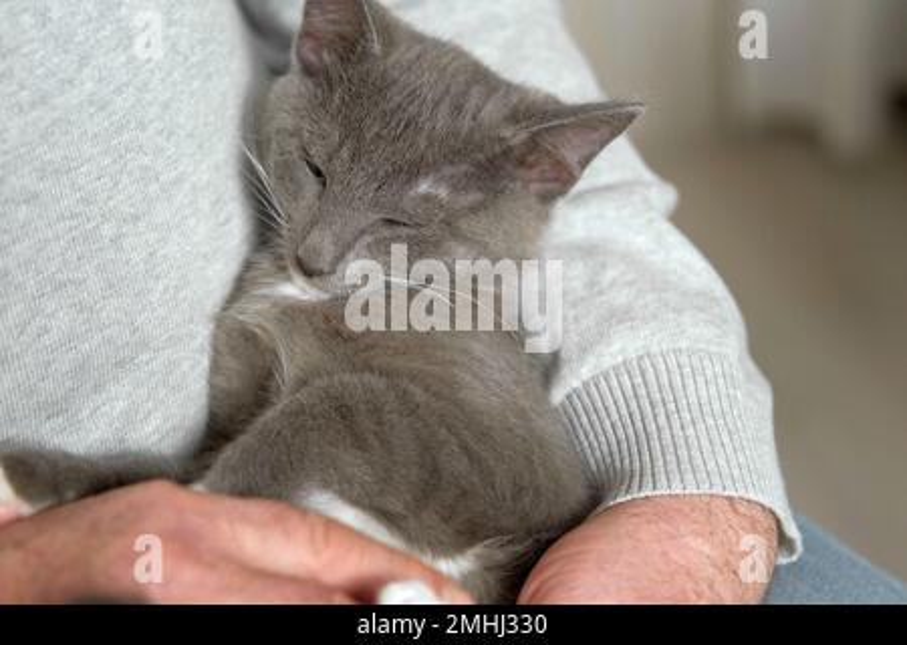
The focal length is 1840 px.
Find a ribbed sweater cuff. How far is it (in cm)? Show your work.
Position in the image: (680, 434)
Edges: (571, 392), (783, 480)
Apparent size = √((783 - 571)² + (480 - 392)²) = 230 px
Physical size ≈ 8.0 cm
Distance = focal length · physical size / apparent size = 1840 · 8.0 / 230 = 64.0 cm
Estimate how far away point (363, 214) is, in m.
0.649
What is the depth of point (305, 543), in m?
0.540
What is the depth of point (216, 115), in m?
0.630
